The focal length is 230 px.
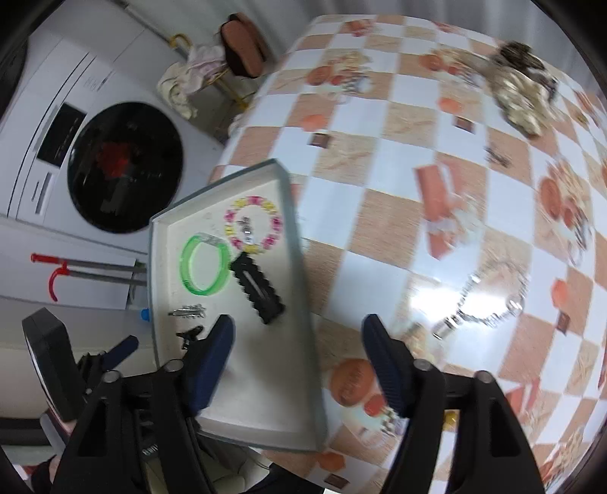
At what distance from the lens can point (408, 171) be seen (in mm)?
203

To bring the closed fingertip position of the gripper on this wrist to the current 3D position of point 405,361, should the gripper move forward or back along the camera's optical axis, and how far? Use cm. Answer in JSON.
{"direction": "back", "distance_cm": 5.3}

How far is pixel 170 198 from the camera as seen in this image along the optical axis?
2.745ft

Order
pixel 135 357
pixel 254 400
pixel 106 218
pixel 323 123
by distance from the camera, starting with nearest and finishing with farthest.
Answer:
1. pixel 254 400
2. pixel 323 123
3. pixel 135 357
4. pixel 106 218

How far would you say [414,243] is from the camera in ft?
0.632

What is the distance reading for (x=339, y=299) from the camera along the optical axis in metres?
0.211

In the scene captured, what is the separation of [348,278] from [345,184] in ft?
0.311

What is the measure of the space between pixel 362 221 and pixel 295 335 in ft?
0.414

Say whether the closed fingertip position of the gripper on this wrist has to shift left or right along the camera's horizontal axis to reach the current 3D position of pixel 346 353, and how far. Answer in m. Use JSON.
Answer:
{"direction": "right", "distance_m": 0.044}

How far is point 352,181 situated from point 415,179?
6.5 cm

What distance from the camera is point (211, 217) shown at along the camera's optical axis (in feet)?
0.914

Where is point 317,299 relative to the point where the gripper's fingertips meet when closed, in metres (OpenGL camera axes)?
(0.018, -0.001, -0.090)

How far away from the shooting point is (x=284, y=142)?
262 millimetres

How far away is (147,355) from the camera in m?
0.604

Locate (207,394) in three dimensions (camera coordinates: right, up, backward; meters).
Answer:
(-0.033, -0.049, -0.070)

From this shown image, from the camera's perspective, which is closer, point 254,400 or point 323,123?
point 254,400

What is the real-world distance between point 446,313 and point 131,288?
3.478 ft

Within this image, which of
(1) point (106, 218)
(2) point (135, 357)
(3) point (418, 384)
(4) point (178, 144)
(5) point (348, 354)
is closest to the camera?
(3) point (418, 384)

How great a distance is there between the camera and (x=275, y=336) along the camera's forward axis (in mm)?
223

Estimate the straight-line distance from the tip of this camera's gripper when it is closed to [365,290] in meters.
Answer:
0.096

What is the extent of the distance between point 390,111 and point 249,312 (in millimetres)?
280

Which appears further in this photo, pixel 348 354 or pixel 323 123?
pixel 323 123

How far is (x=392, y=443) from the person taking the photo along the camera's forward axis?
162mm

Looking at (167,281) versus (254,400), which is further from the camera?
(167,281)

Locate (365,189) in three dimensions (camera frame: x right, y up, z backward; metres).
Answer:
(0.067, 0.070, -0.218)

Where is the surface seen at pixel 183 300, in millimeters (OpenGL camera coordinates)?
(-148, -53, -277)

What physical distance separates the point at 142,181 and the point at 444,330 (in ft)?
3.078
